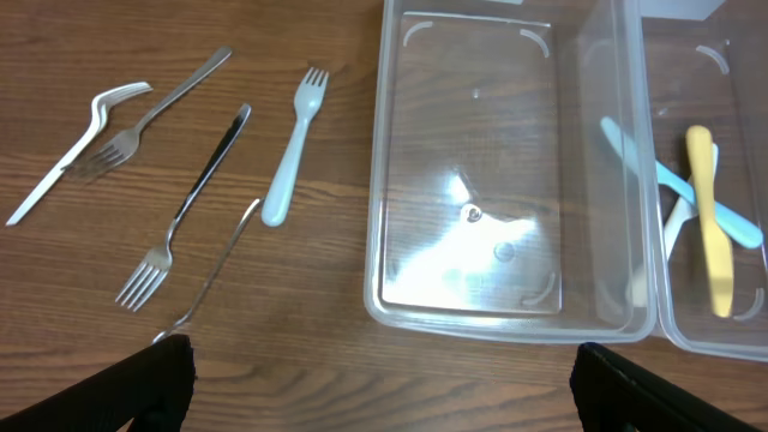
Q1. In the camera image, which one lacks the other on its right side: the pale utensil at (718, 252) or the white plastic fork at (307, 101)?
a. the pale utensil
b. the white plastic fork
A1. a.

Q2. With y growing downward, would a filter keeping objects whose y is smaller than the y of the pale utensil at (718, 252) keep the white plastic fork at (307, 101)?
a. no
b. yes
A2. b.

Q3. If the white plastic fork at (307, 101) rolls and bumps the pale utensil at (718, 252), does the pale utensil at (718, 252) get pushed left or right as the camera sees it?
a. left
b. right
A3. b.

